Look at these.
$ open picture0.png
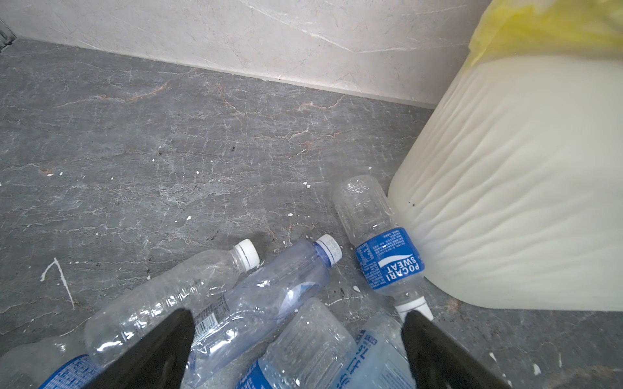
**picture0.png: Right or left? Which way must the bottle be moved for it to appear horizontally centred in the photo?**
Right.

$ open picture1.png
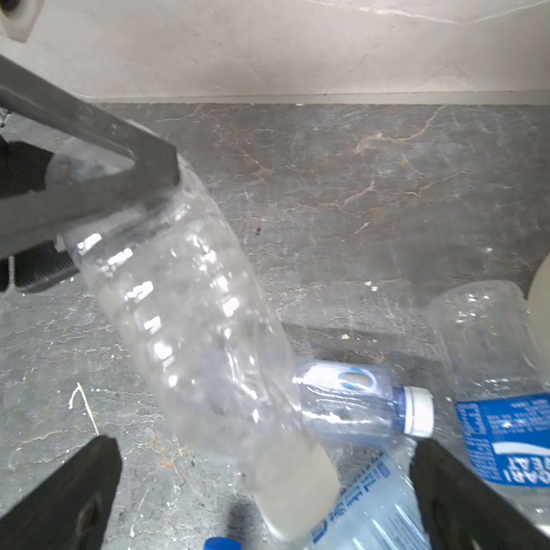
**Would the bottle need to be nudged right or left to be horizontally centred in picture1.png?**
Left.

